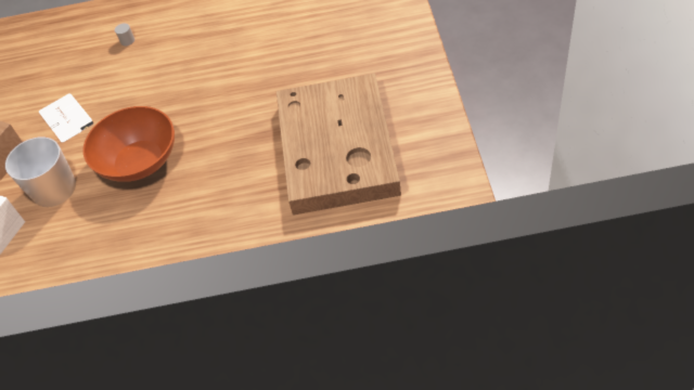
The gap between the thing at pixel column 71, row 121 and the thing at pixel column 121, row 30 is 12.0 cm.
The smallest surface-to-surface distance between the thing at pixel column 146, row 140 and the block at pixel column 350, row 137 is 14.5 cm.
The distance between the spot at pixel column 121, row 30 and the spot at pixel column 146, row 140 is 22.8 cm.
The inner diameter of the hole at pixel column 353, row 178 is 1.8 cm.
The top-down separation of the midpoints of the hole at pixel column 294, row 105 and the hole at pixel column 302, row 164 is 10.8 cm.
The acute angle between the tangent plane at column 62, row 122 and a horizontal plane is 0°.
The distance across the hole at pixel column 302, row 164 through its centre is 2.0 cm.
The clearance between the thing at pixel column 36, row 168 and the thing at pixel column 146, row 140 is 2.4 cm.
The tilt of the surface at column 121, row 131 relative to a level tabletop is 49°.
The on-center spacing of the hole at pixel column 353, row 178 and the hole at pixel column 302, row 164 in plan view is 7.3 cm.
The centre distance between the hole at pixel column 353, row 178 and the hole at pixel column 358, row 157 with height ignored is 3.6 cm.
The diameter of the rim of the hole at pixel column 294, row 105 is 1.8 cm.
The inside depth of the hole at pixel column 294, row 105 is 0.4 cm.
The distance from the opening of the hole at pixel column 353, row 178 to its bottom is 1.5 cm.
